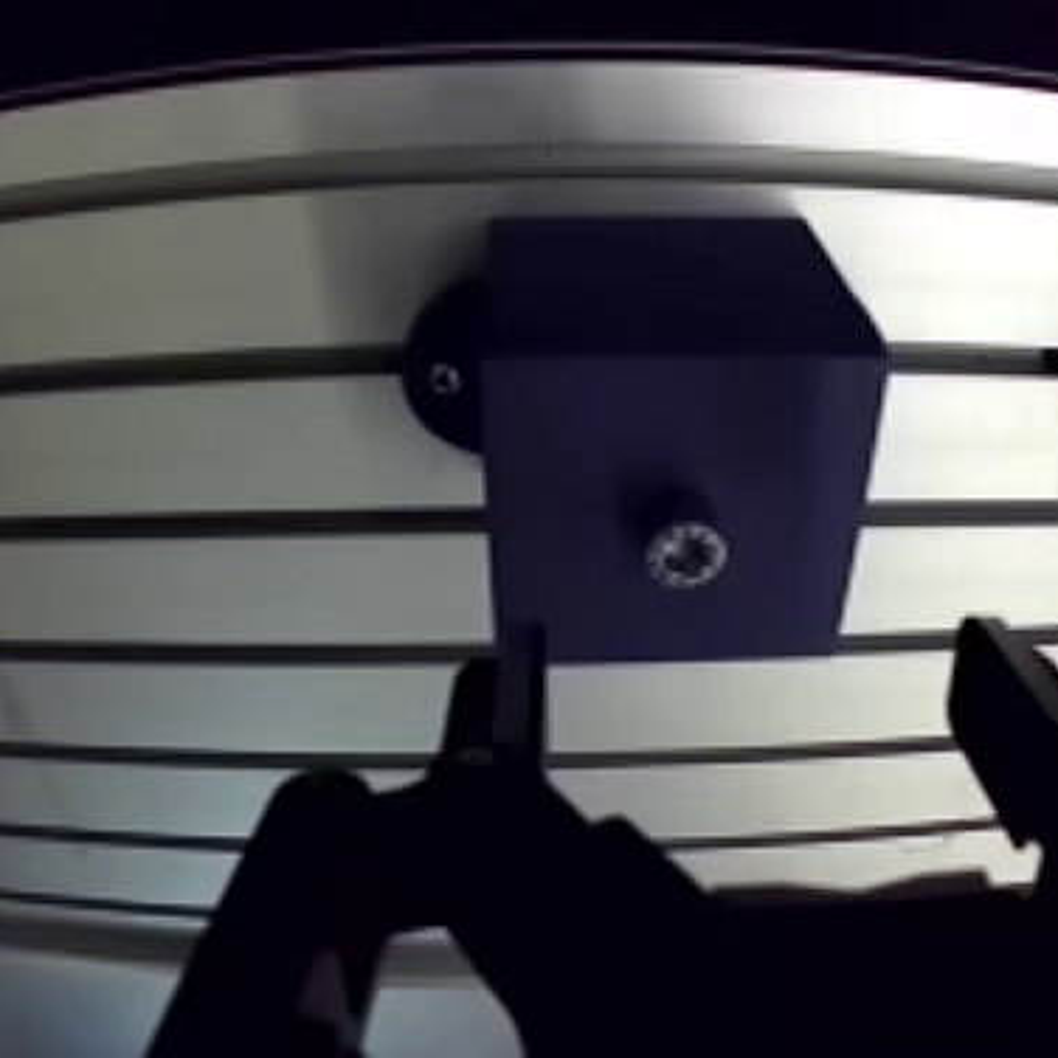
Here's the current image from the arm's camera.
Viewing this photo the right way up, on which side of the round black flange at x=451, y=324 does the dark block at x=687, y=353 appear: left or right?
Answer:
right
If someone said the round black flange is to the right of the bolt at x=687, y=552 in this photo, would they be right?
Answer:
no
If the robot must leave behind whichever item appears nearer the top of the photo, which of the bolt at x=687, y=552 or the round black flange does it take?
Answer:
the bolt
